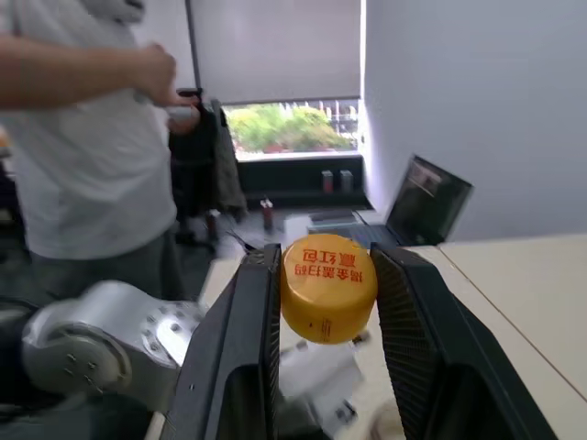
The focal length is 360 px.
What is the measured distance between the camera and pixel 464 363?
0.197 feet

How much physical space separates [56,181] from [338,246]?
60.7cm

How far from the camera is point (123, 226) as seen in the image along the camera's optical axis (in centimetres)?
66.5

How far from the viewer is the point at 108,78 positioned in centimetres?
49.0

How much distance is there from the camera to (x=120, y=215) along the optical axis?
2.141 ft

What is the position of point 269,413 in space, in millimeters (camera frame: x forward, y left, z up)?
(64, 4, -34)

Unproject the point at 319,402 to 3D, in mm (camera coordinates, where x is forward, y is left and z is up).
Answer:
(171, -14, -86)

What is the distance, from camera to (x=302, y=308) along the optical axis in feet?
0.289

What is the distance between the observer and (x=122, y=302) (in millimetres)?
227

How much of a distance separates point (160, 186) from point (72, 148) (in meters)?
0.192

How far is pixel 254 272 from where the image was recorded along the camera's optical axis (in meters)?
0.078

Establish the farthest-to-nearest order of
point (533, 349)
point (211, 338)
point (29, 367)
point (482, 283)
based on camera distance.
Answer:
point (482, 283)
point (533, 349)
point (29, 367)
point (211, 338)

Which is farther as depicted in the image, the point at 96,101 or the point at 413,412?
the point at 96,101

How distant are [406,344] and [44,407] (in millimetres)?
263

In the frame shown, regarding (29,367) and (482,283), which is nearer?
(29,367)

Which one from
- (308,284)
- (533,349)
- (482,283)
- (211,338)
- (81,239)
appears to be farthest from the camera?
(81,239)

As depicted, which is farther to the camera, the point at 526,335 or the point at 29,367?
the point at 526,335

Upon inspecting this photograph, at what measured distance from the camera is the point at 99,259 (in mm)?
664

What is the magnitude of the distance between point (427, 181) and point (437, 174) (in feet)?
0.133

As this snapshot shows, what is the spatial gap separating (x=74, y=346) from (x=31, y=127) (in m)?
0.455

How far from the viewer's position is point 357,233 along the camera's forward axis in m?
1.081

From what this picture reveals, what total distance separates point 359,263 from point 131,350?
16.7cm

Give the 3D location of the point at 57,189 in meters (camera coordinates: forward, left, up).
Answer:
(0.570, 0.370, 0.052)
